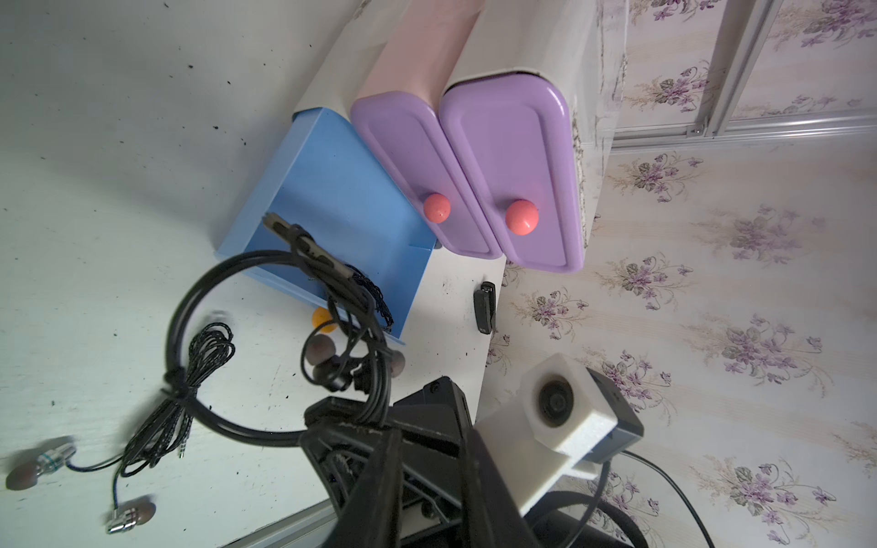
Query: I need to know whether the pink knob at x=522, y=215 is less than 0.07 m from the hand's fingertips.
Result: No
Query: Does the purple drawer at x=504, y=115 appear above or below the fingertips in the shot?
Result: Above
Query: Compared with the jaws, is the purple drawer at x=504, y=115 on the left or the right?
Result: right
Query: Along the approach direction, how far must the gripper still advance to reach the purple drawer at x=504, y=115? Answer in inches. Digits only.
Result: 5
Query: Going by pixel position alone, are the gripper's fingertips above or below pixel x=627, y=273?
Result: Below
